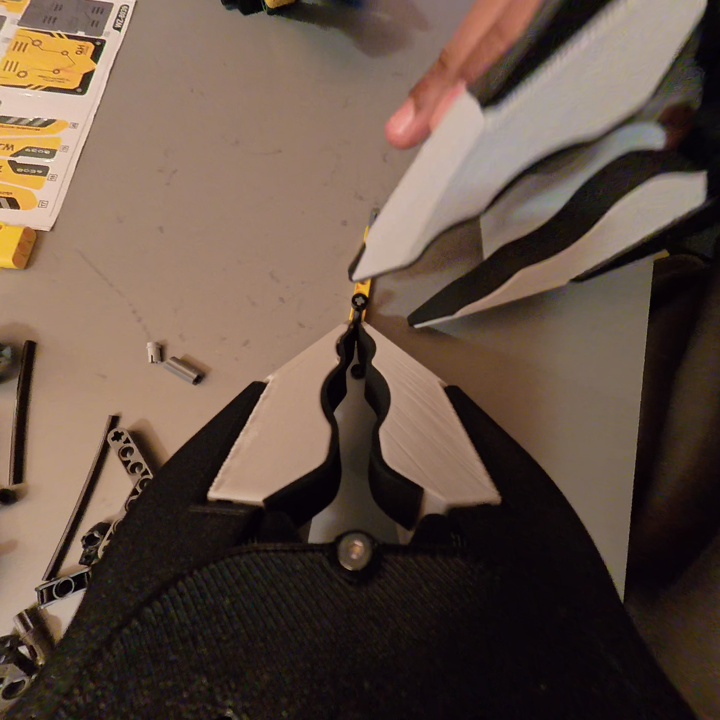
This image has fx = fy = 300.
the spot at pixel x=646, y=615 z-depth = 0.13 metres
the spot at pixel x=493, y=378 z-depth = 0.16 metres
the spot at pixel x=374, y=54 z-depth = 0.22 metres
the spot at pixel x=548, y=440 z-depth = 0.15 metres
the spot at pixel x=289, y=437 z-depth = 0.08 metres
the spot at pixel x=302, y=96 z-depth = 0.20 metres
